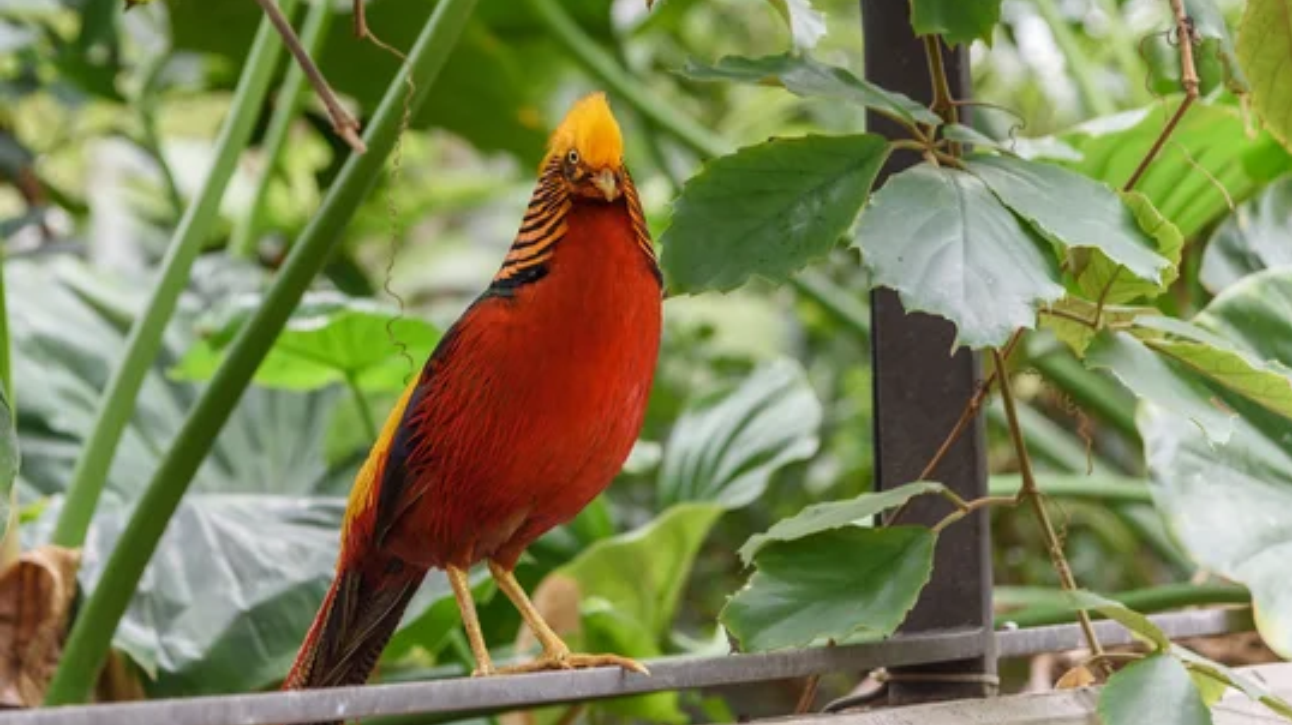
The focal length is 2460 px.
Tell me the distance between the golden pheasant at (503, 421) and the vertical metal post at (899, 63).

1ft

